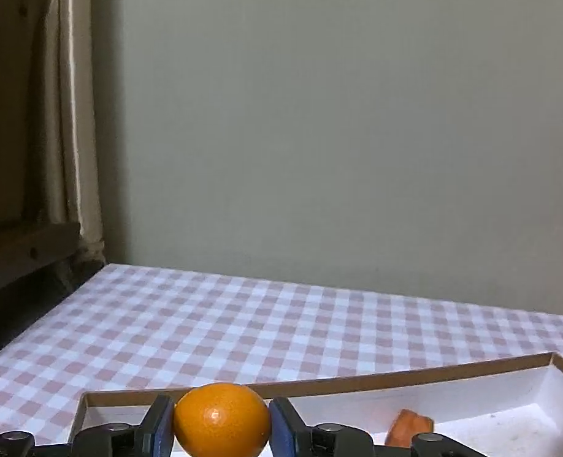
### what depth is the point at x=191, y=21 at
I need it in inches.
20.4 in

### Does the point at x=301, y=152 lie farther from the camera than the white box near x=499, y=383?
yep

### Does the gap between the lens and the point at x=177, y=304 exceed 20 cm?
yep

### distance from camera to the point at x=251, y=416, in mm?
133 mm

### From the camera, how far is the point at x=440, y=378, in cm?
27.3 cm

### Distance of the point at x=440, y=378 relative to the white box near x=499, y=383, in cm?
5.4 cm

